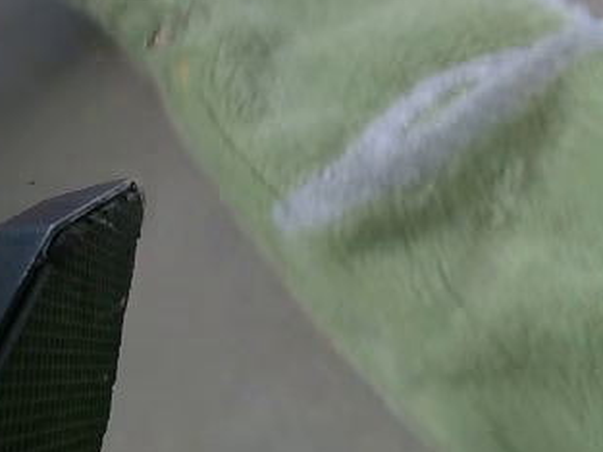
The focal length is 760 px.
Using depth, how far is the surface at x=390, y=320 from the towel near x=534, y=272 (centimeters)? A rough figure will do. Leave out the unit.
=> 3
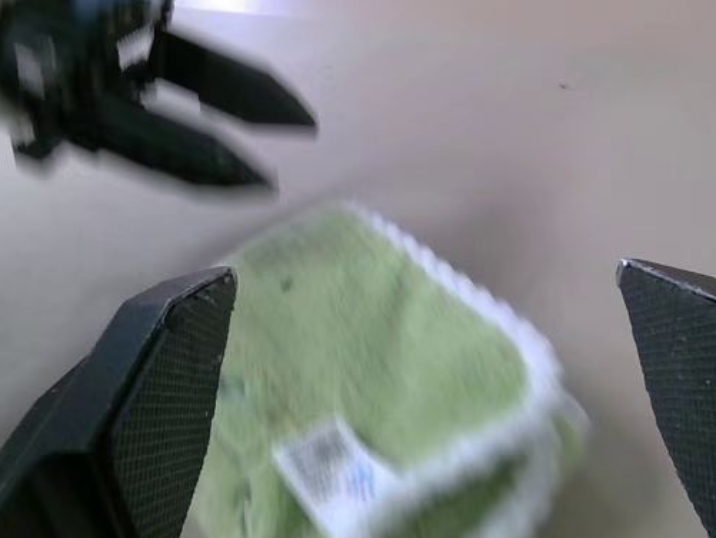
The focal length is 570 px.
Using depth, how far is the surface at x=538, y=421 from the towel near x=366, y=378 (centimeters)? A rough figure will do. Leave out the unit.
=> 6
